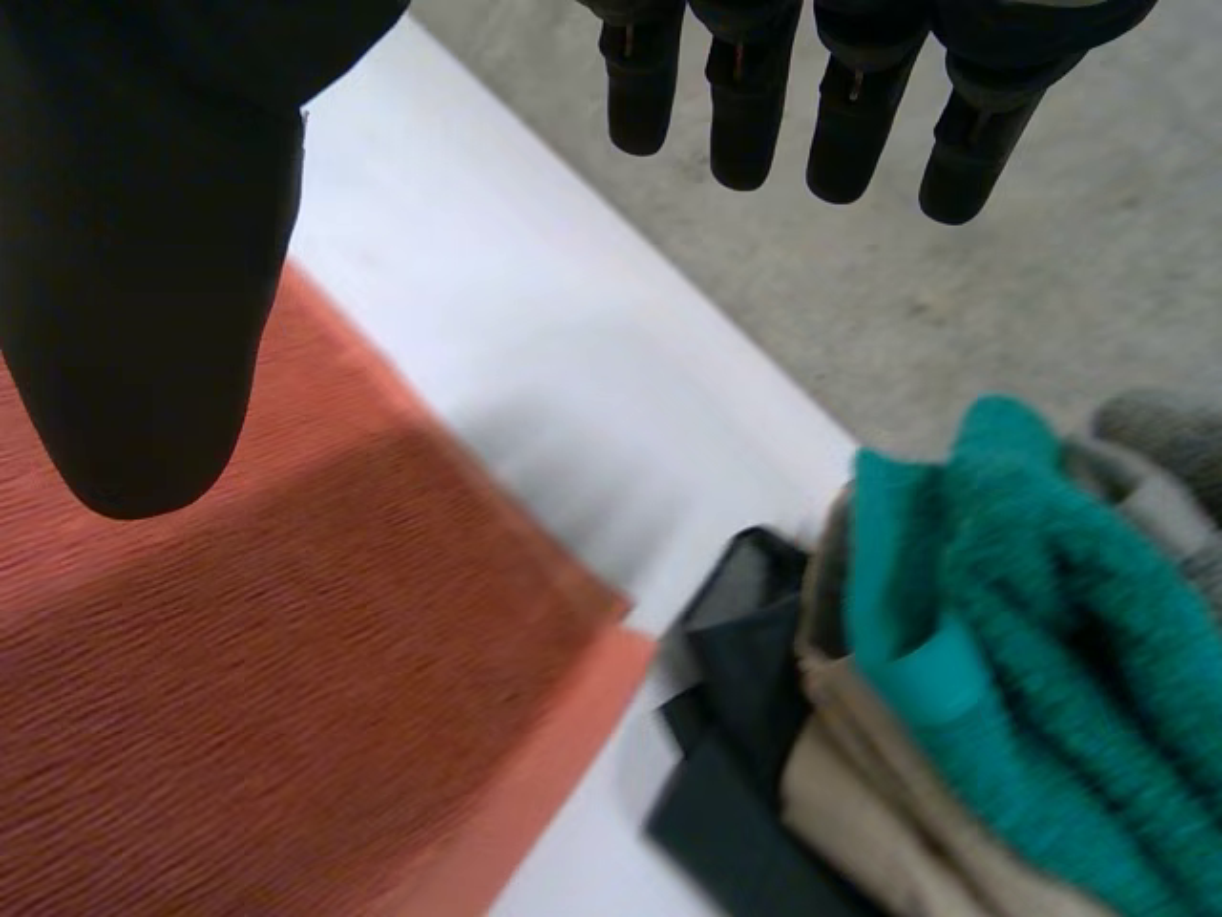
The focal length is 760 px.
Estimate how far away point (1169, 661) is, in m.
0.16
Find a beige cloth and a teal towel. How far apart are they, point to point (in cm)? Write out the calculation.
Beige cloth: pixel (863, 797), depth ≈ 19.7 cm
Teal towel: pixel (1066, 702), depth ≈ 17.0 cm
Offset in the image plane ≈ 5.0 cm
Depth offset = 19.7 - 17.0 = 2.7 cm
Total distance = √(offset in the image plane² + depth offset²) = √(5.0² + 2.7²) = 5.7 cm
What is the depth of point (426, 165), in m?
0.42
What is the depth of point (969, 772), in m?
0.18
